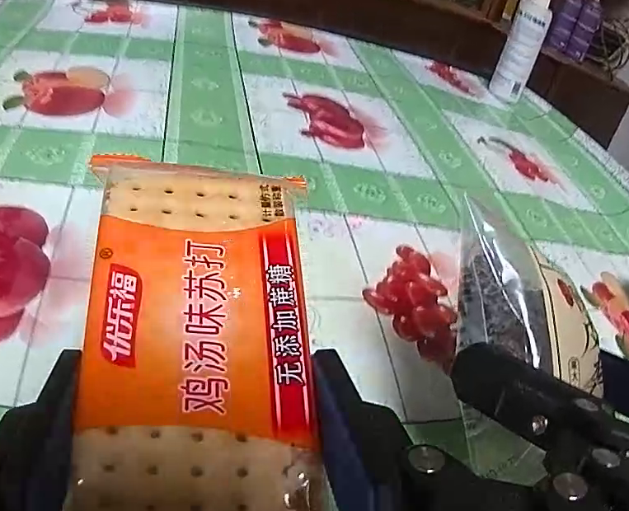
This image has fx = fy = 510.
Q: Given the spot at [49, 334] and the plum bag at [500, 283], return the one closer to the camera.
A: Weighing the spot at [49, 334] against the plum bag at [500, 283] for camera distance, the nearer is the plum bag at [500, 283].
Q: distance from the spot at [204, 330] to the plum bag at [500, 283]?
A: The segment joining the spot at [204, 330] and the plum bag at [500, 283] has a length of 3.7 inches.
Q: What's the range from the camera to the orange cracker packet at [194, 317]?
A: Measured from the camera, the orange cracker packet at [194, 317] is 4.7 inches away.
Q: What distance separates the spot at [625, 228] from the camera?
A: The spot at [625, 228] is at a depth of 16.9 inches.
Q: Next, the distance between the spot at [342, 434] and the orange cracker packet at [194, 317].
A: Measured in 3D, the distance from the spot at [342, 434] to the orange cracker packet at [194, 317] is 1.8 inches.
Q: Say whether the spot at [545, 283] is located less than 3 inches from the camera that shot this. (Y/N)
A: N
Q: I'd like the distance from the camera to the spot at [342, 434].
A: Looking through the camera, the spot at [342, 434] is about 3.8 inches away.
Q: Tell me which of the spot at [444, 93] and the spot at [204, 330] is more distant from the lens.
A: From the camera's viewpoint, the farther of the spot at [444, 93] and the spot at [204, 330] is the spot at [444, 93].
